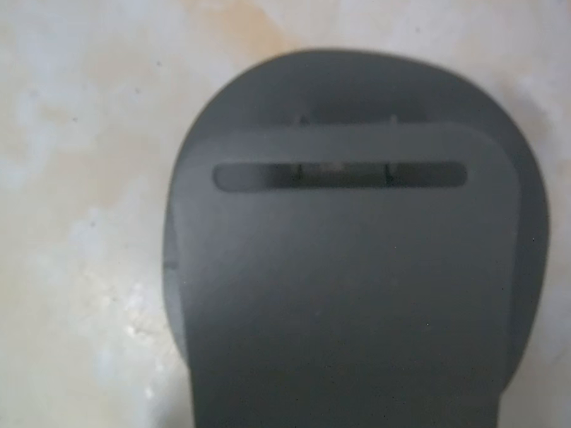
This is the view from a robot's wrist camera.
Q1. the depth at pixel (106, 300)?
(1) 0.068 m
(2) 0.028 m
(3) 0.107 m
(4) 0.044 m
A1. 3

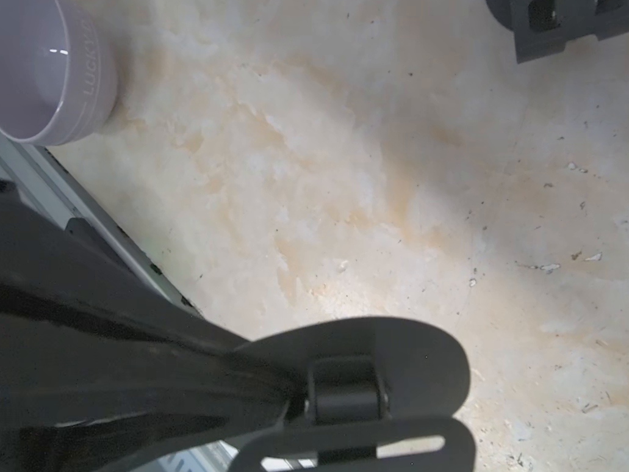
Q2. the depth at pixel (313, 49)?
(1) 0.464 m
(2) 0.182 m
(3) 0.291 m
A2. 3

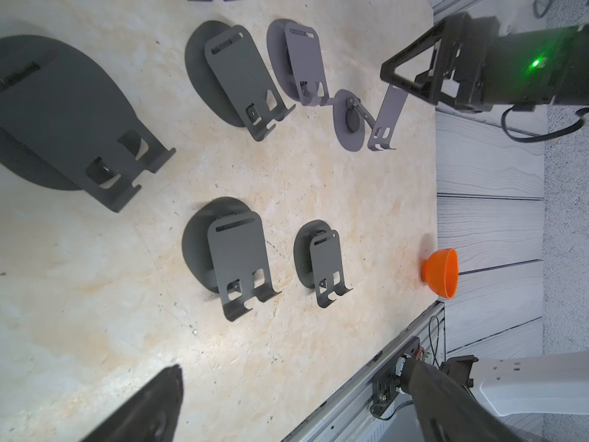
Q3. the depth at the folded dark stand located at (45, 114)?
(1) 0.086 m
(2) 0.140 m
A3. 2

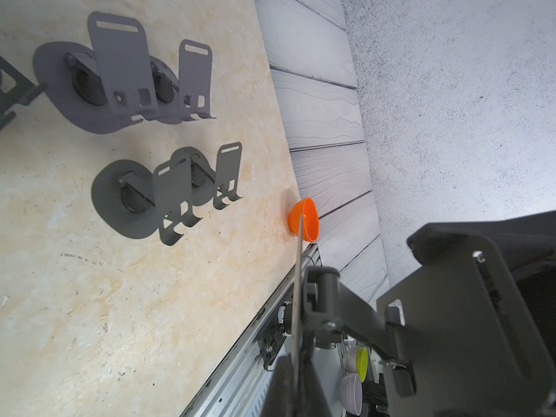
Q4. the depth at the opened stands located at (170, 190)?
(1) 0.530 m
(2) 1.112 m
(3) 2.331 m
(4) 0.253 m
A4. 4

